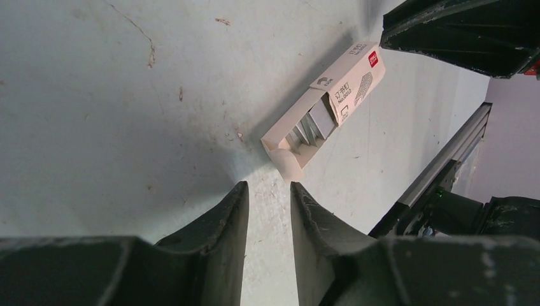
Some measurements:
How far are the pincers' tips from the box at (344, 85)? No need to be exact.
Around 8 cm
